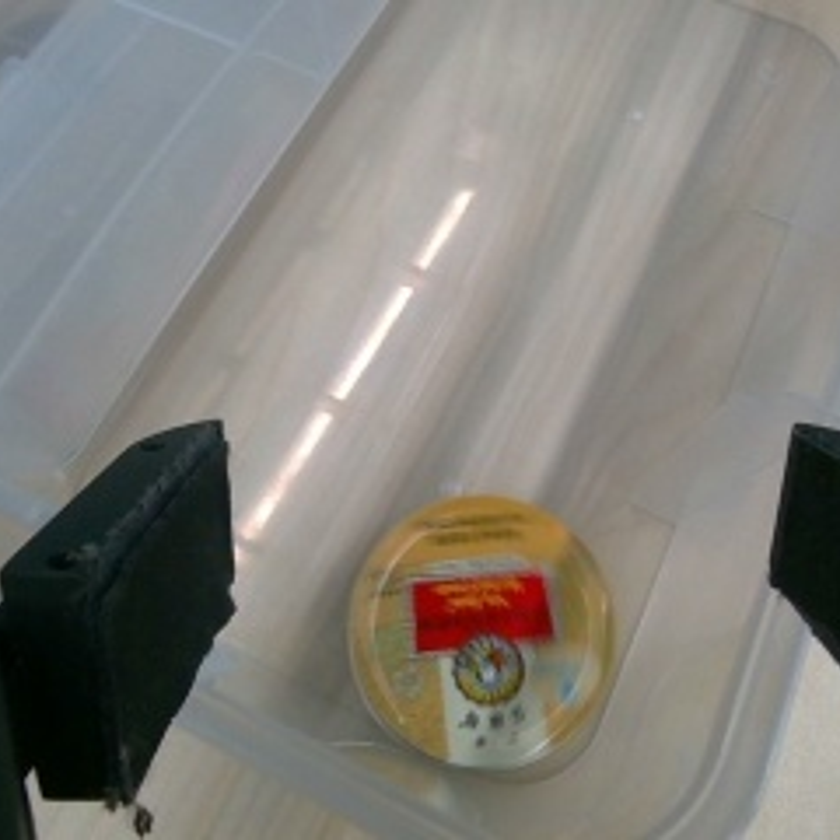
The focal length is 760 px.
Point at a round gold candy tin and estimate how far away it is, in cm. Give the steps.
Pixel: (481, 614)
Opposite edges: (479, 498), (479, 768)
Apparent size = 768 - 498 = 270 px
Actual size ≈ 7.1 cm
Distance from the camera = focal length * actual size / apparent size = 760 * 7.1 / 270 = 20.0 cm
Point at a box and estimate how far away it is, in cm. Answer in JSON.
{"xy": [523, 243], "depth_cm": 27.1}
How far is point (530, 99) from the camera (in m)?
0.293
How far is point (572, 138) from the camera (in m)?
0.287
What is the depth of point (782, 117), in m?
0.292
